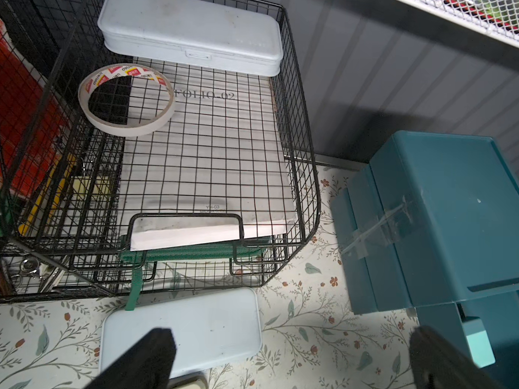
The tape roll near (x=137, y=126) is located twenty-three centimetres from the end effector's fingertips.
